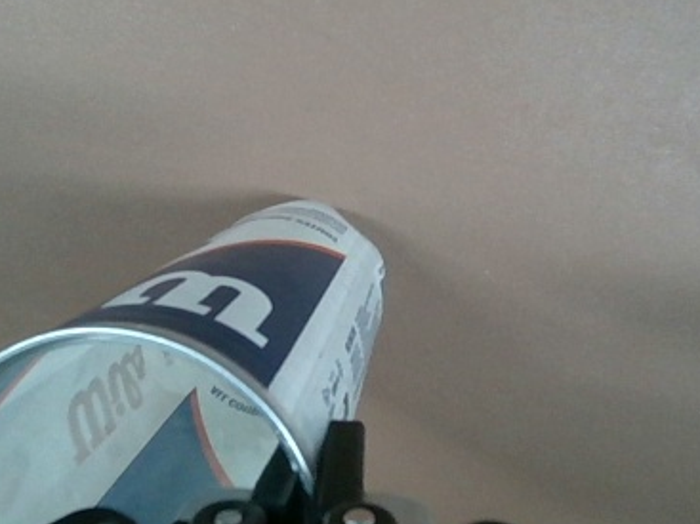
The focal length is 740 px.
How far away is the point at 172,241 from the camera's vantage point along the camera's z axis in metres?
0.340

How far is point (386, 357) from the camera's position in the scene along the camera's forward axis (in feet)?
1.153

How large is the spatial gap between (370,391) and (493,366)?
5.9 cm

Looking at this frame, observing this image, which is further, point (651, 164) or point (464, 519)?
point (464, 519)

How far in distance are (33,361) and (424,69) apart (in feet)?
0.705

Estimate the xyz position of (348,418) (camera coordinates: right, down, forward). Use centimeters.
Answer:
(0.0, 3.7, 18.0)

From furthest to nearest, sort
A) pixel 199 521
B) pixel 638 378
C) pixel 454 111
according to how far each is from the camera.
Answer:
pixel 638 378 > pixel 454 111 > pixel 199 521

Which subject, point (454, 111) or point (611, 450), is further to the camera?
point (611, 450)

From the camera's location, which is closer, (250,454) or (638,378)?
(250,454)

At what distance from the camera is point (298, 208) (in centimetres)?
31.1

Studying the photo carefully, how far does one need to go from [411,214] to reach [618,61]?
115mm

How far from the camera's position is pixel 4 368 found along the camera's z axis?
5.97 inches

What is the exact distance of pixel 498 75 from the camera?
1.059 ft

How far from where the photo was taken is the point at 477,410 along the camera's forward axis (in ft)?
1.170

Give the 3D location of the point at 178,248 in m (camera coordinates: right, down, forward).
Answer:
(-0.078, -0.007, 0.341)

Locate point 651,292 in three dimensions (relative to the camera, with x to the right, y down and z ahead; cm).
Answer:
(14.1, 1.4, 34.3)

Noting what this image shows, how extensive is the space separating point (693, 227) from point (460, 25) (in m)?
0.142

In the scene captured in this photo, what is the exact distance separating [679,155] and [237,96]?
202mm

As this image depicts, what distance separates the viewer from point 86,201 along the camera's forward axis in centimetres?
33.7

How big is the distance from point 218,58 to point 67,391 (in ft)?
0.613

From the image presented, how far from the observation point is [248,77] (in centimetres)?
32.4

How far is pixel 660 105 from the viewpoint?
1.066ft

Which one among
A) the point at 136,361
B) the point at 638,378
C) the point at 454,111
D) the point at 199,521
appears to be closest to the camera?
the point at 199,521
